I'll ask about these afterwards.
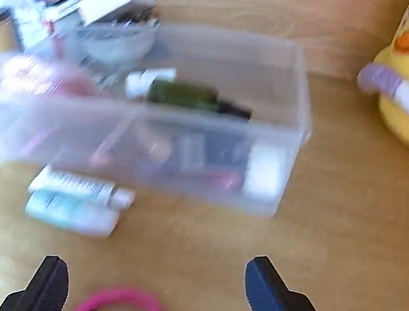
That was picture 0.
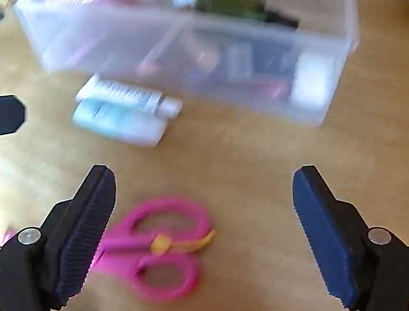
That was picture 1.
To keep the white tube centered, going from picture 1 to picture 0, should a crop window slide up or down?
down
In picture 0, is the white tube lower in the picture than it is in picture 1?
yes
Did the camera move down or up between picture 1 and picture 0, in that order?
up
